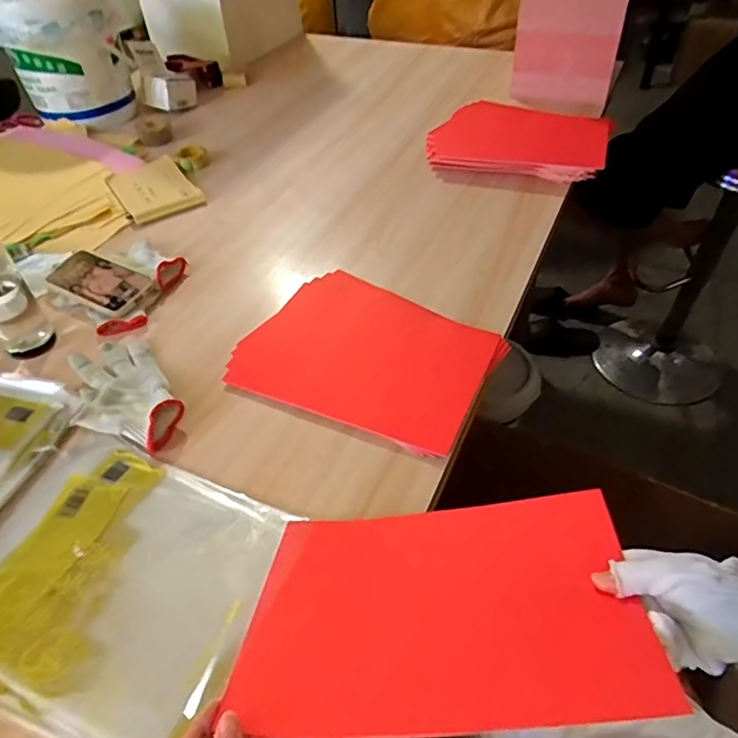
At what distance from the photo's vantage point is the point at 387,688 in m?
0.388

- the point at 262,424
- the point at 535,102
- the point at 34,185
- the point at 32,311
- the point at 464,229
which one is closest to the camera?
the point at 262,424

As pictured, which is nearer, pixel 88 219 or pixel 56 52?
pixel 88 219

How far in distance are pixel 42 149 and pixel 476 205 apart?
852mm

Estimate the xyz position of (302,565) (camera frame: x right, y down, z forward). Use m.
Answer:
(-0.057, 0.169, 0.484)

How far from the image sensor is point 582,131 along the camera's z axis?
1.061 meters

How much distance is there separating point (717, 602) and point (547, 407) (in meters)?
1.314

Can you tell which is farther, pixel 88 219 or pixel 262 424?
pixel 88 219

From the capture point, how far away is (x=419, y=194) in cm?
99.1

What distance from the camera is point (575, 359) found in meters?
1.771

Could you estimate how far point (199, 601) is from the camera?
517 millimetres

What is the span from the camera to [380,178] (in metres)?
1.013

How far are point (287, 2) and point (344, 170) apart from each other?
2.755 ft

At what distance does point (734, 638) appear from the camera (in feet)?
1.244

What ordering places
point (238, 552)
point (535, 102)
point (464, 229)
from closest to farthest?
point (238, 552) < point (464, 229) < point (535, 102)

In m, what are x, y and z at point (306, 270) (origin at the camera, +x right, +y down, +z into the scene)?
(-0.101, -0.159, 0.904)

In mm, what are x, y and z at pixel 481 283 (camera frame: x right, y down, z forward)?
(169, -128, 842)

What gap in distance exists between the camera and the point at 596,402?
1.630 m

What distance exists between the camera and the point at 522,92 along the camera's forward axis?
132.9cm

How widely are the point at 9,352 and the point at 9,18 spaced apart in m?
0.761

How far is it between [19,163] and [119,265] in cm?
44.8

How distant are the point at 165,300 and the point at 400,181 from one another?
0.467 metres

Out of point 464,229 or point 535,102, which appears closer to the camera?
point 464,229
